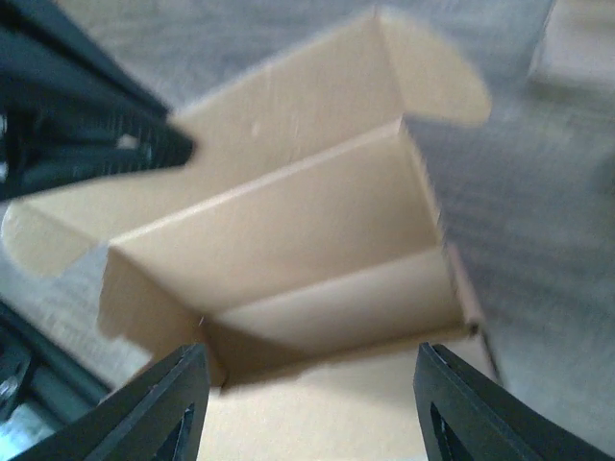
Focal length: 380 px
Give me the depth of pixel [84, 314]. Give it in centimeters. Answer in JSON.
Answer: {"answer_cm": 34.2}
How far from the camera would you say pixel [202, 75] is (centimeters)? Answer in JSON.
Answer: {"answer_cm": 34.5}
Camera distance of pixel [120, 279] (centimeters)? Answer in JSON.
Answer: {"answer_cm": 21.1}
Pixel [38, 51] or pixel [49, 312], farther from camera? Answer in JSON.
Answer: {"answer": "pixel [49, 312]"}
What's the length of the vector from pixel [120, 279] to pixel [202, 75] (centimeters)? Answer in JSON.
Answer: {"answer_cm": 21.7}
